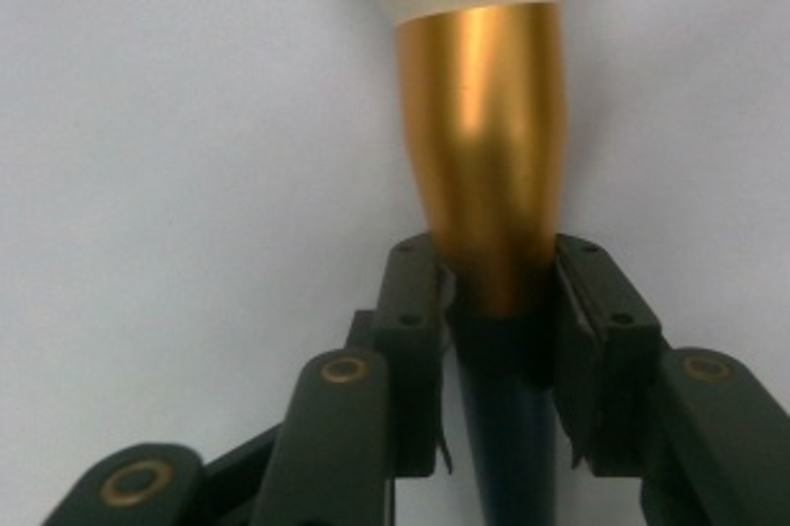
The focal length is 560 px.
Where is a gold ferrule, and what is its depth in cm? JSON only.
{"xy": [480, 55], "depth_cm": 6.5}
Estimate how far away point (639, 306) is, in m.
0.071
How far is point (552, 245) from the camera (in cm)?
7.9
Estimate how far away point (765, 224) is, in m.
0.105
